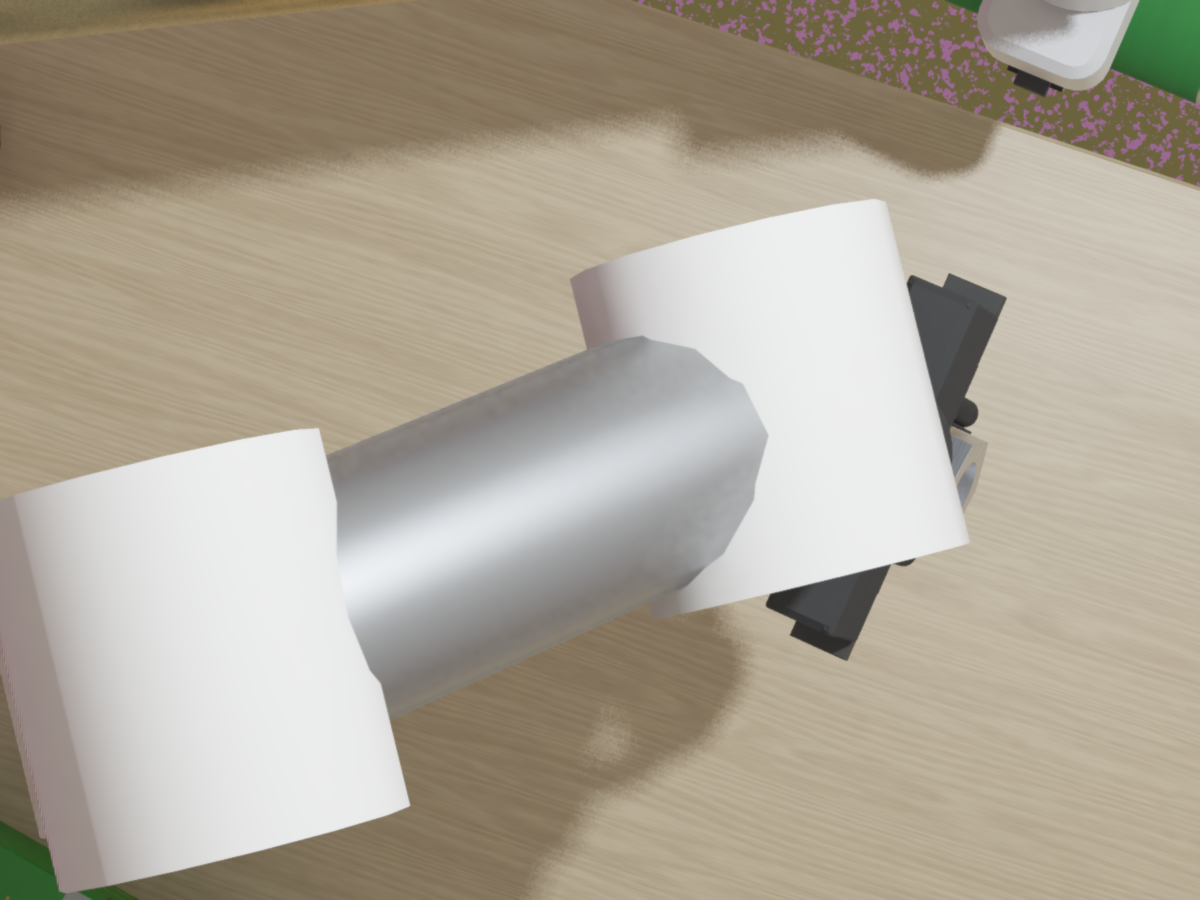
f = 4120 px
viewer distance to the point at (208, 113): 176 centimetres
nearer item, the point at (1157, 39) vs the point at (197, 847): The point at (197, 847)
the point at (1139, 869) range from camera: 175 centimetres
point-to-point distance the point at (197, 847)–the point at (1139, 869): 79 centimetres
